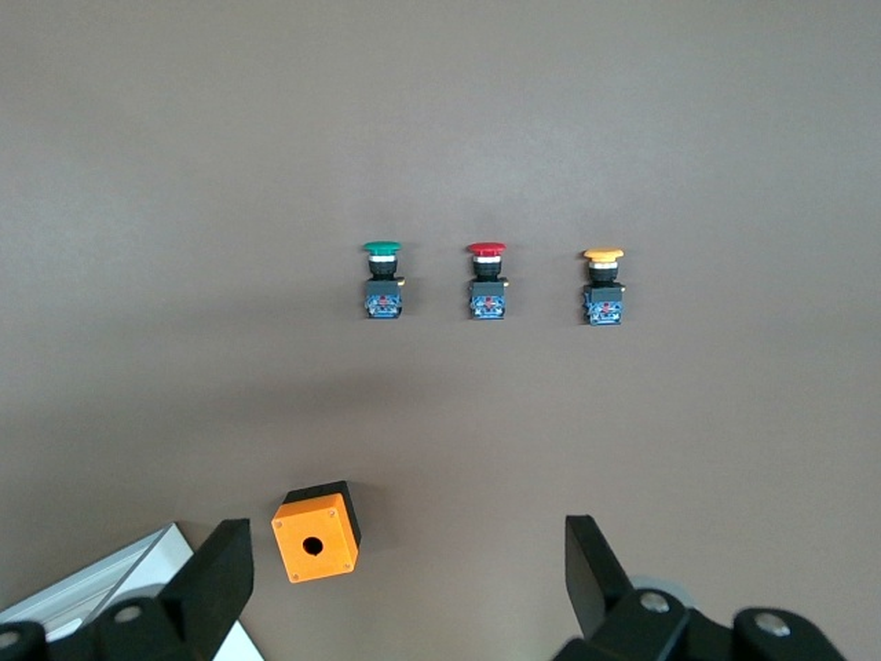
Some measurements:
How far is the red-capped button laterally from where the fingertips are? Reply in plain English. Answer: The off-center distance of the red-capped button from the gripper centerline is 62 mm to the right.
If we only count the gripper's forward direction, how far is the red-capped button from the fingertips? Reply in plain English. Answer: The remaining forward travel before the fingers are even with the red-capped button is 386 mm.
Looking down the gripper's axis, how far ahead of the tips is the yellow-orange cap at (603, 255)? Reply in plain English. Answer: The yellow-orange cap at (603, 255) lies ahead of the gripper tips, along the gripper axis, by 389 mm.
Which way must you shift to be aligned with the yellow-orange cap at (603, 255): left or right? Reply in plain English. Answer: With the gripper as reference, the yellow-orange cap at (603, 255) sits to the right.
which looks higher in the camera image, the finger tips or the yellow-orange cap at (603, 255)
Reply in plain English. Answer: In the camera image, the yellow-orange cap at (603, 255) appears higher than the finger tips.
